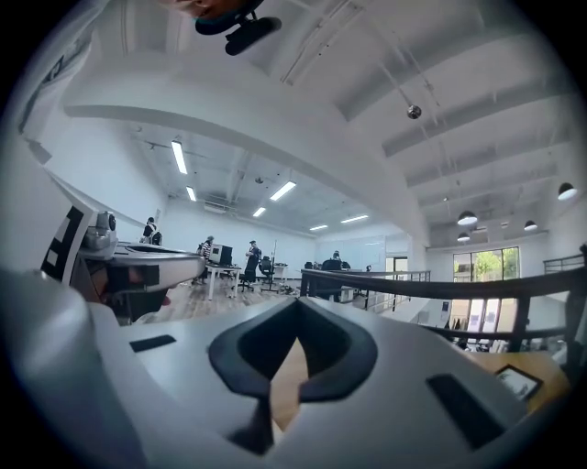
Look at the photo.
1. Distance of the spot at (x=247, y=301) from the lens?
2.85 m.
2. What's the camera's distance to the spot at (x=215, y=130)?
1.03 m.
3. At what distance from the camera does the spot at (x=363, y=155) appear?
2.18 m.
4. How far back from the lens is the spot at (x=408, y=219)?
3.21 m.
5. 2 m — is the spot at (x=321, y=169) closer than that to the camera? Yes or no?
Yes.
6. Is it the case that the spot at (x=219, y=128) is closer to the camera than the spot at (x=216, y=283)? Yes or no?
Yes.
